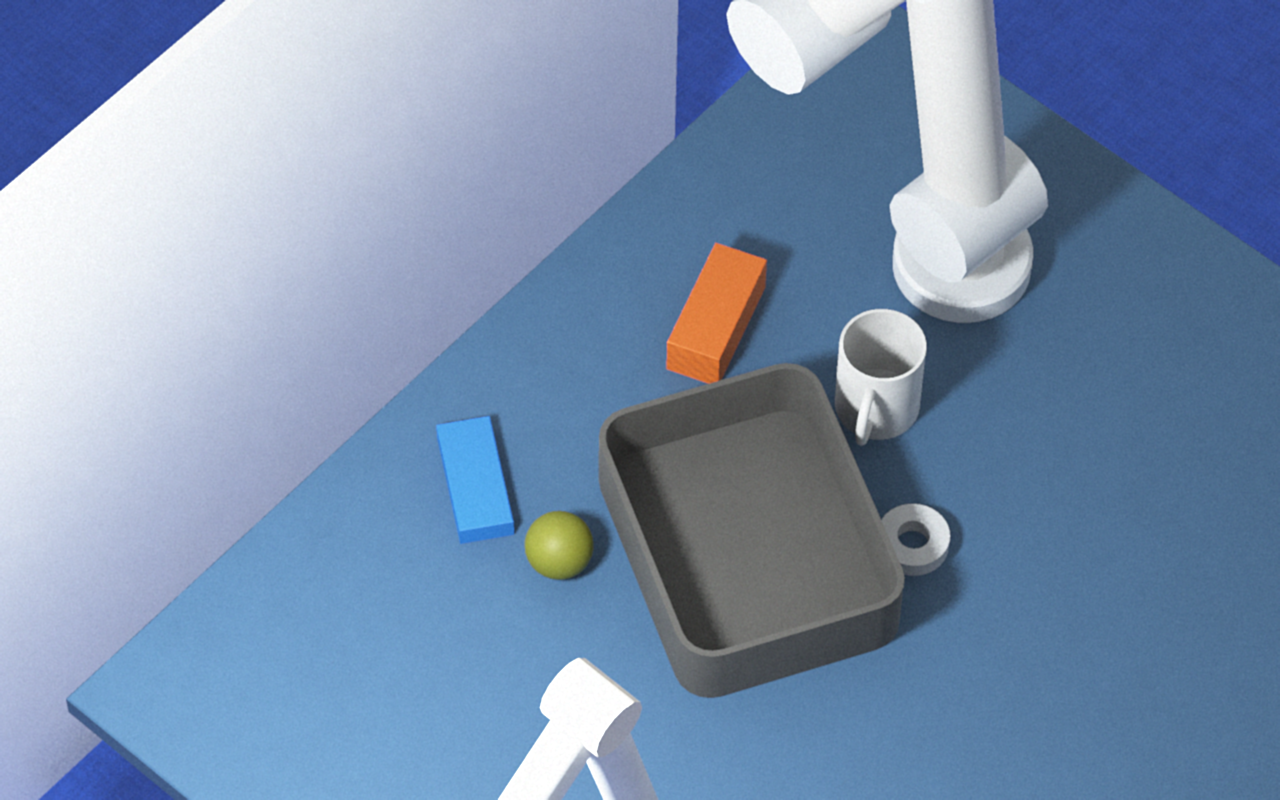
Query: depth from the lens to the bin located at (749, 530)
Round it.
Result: approximately 4.4 m
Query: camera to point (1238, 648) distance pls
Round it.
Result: approximately 4.4 m
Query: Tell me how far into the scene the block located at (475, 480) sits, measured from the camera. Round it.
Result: approximately 4.4 m
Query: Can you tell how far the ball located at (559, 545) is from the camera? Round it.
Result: approximately 4.4 m
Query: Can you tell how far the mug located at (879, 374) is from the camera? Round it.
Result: approximately 4.5 m
